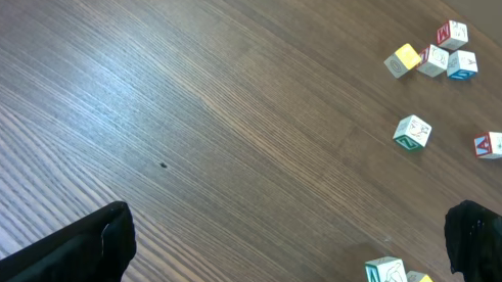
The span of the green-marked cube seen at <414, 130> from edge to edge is 37 mm.
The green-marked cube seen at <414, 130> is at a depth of 403 mm.
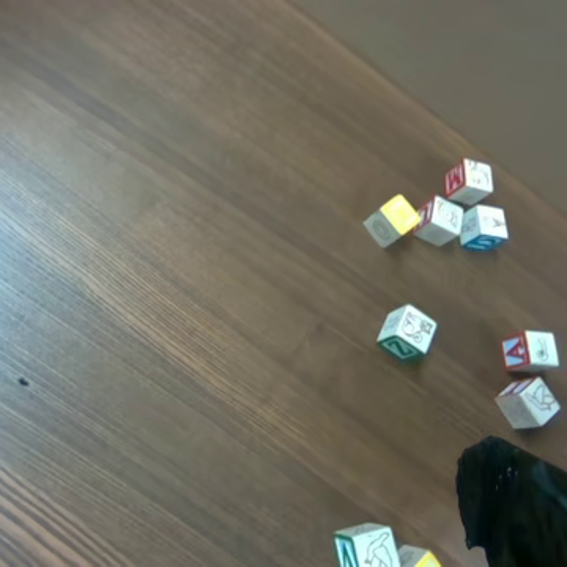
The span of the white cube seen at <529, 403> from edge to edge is 40 mm.
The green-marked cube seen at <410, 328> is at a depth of 403 mm.
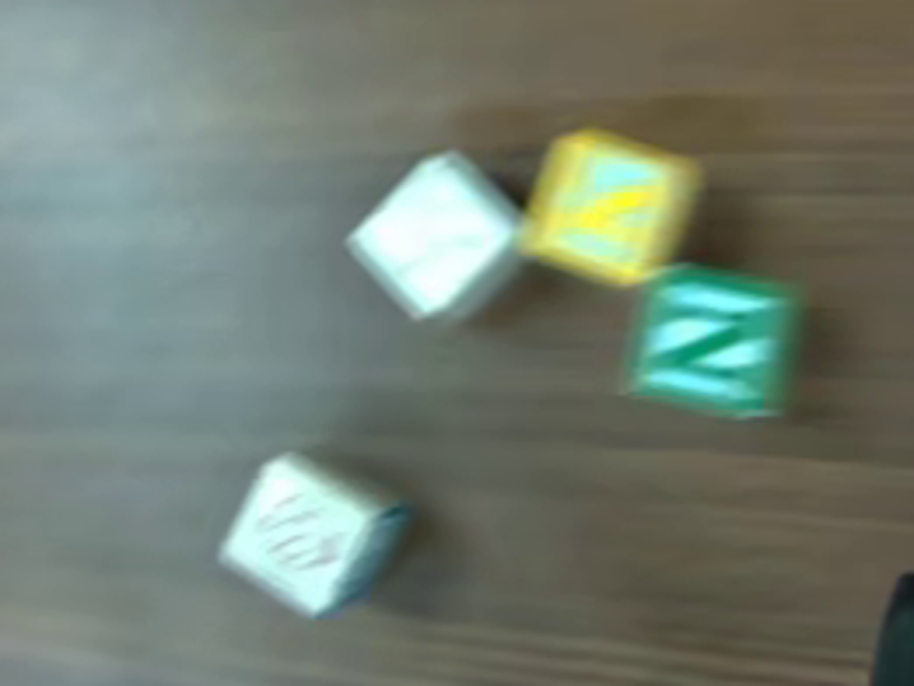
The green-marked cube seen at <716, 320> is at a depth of 256 mm.
